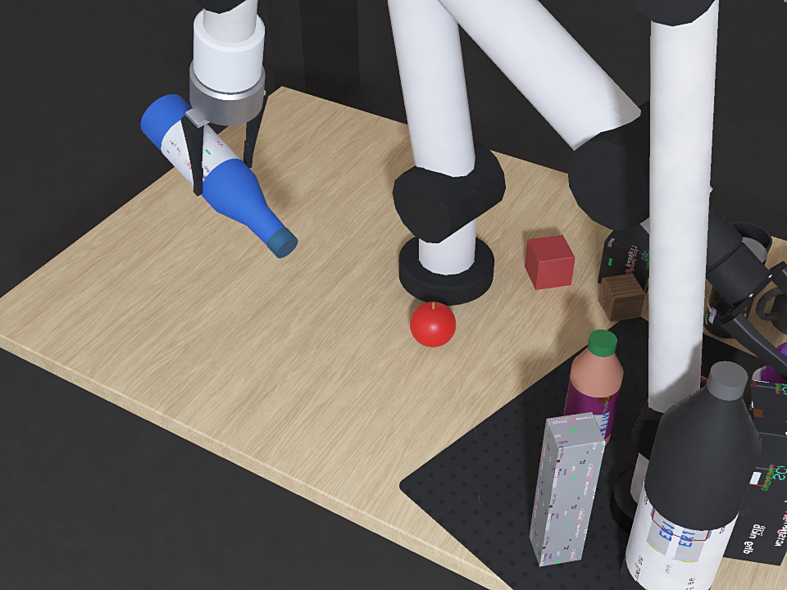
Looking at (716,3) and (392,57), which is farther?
(392,57)

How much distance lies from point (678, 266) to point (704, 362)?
0.444 meters

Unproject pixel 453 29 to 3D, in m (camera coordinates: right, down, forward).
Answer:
(0.071, -0.311, 1.166)

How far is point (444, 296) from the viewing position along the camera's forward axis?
4.378 ft

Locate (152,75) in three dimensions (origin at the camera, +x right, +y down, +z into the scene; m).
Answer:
(-0.757, -0.690, 3.125)

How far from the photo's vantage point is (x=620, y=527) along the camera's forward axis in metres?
1.073

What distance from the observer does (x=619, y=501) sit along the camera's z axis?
3.489ft

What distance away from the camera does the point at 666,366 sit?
3.027ft

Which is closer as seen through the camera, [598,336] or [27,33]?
[598,336]

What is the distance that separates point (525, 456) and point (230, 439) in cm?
34.7

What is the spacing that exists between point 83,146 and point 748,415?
2365mm

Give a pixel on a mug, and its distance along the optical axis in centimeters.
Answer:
(775, 310), 130.8 centimeters

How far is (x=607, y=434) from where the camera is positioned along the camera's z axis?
1148 mm

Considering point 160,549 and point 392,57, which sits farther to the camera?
point 392,57

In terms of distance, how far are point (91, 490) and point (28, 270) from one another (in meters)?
0.730

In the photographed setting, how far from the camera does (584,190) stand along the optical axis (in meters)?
1.038

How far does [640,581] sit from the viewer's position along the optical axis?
0.975 m

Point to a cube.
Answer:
[549, 262]

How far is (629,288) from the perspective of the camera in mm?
1308
